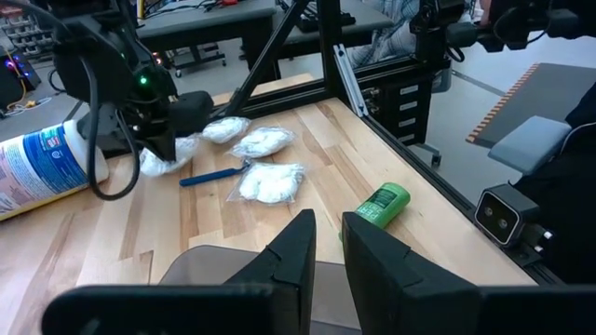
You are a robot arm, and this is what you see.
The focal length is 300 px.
If this photo were flipped horizontally, left to right, would the green bottle near <387, 201> be on the left or right side of the white packet near <267, 185>? Return JSON.
=> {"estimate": "left"}
If the white packet near <267, 185> were pushed straight toward the green bottle near <387, 201>, which way would it move from the camera's view, right or left? Return JSON.
=> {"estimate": "right"}
